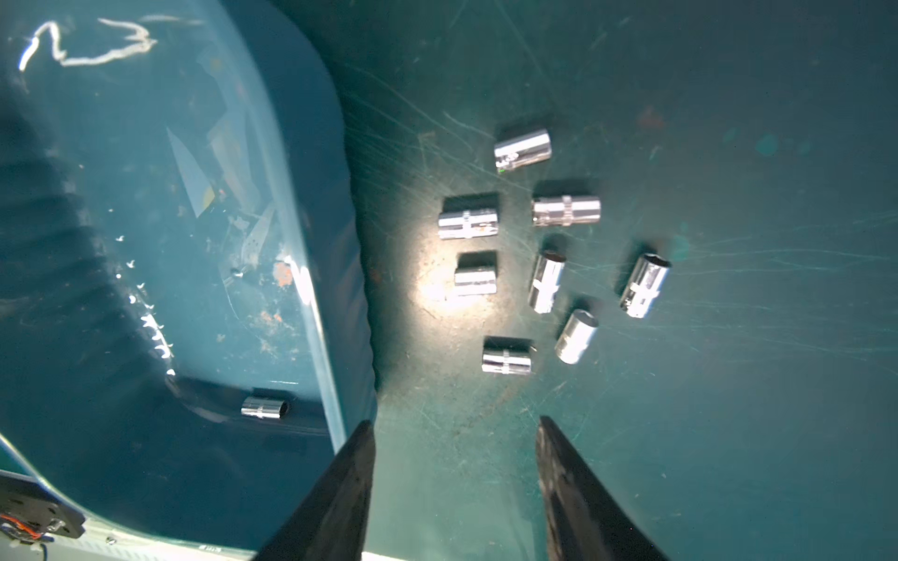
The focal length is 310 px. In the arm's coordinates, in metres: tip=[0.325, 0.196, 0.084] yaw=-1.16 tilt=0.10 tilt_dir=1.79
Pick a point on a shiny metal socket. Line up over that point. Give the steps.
Shiny metal socket: pixel (650, 271)
Where the gripper would land: (464, 308)
Gap right in the picture: about 0.079 m
Gap up in the picture: about 0.029 m
Picture right, in the arm's axes = (cos(yaw), sin(yaw)) = (cos(-1.16), sin(-1.16)) = (0.399, -0.917)
Picture up, in the arm's axes = (-sin(yaw), cos(yaw)) = (0.917, 0.399)
Move = gap right * picture right + gap up * picture up = 0.079 * (0.399, -0.917) + 0.029 * (0.917, 0.399) = (0.058, -0.061) m
Goal = tip + move = (0.325, 0.196) + (0.058, -0.061) = (0.383, 0.135) m
Distance to move = sqrt(0.058^2 + (-0.061)^2) = 0.084 m
Lined up to begin with (within 0.02 m)? 0.084 >= 0.02, so no
